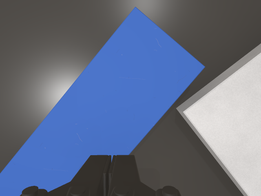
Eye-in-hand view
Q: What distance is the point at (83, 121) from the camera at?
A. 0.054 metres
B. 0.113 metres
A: B
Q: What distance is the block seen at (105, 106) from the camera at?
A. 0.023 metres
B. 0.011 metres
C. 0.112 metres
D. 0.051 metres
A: C
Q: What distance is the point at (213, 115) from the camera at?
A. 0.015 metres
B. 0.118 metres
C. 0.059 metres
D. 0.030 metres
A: B
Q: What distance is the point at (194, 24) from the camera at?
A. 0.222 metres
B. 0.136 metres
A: B
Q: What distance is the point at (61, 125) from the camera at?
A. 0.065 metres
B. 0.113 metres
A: B
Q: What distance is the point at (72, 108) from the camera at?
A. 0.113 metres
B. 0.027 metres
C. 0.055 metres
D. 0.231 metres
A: A
